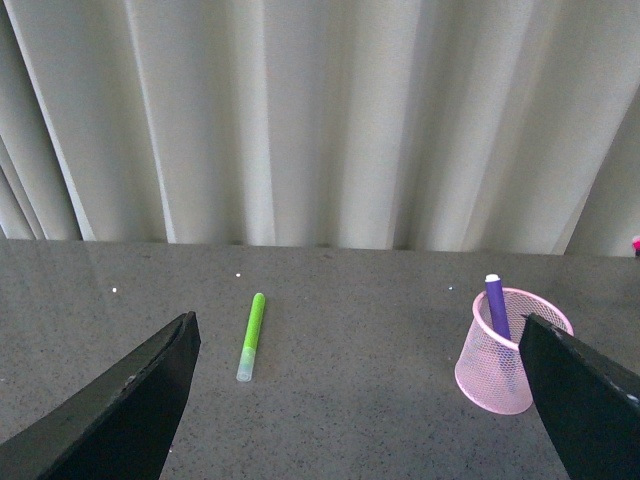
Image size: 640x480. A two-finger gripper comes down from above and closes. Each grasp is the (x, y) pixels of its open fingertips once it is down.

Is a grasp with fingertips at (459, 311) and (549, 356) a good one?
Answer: Yes

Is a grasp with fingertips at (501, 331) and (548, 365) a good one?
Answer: No

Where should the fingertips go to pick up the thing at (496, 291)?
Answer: [[472, 295], [528, 358]]

